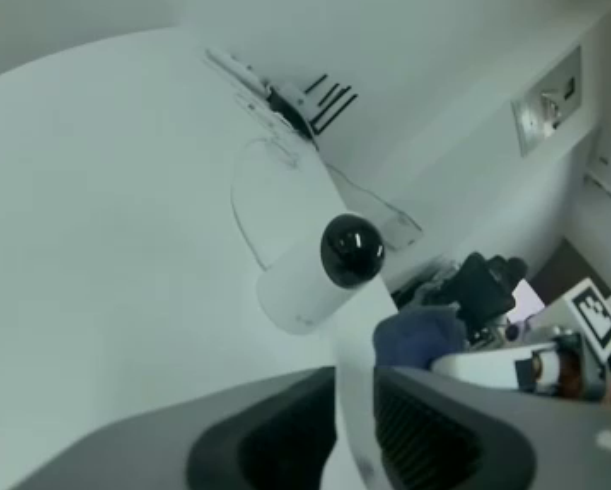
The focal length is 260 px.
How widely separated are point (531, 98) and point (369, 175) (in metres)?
0.948

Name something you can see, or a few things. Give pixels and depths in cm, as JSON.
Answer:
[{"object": "cloth", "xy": [420, 333], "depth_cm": 16.2}]

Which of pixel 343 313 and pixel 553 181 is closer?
pixel 343 313

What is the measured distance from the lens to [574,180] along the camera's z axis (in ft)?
5.926

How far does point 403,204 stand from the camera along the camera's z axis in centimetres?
124.3

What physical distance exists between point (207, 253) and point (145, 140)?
5.87 inches

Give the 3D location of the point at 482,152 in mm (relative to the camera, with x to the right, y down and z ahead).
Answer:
(901, -485, 1095)

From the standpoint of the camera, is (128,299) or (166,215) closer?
(128,299)

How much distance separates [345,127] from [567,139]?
156.7 cm

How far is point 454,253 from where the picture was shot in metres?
1.956

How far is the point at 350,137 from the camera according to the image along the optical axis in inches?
44.57

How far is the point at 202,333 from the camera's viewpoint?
168 mm

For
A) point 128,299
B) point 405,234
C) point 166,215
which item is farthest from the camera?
point 405,234

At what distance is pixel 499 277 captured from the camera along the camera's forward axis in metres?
1.433

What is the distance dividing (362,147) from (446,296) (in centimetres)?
131.1

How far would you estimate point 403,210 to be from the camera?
1.278 metres

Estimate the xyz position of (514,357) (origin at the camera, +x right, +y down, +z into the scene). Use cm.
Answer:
(13.4, 7.5, 12.7)

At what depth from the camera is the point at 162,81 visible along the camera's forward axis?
35.9cm
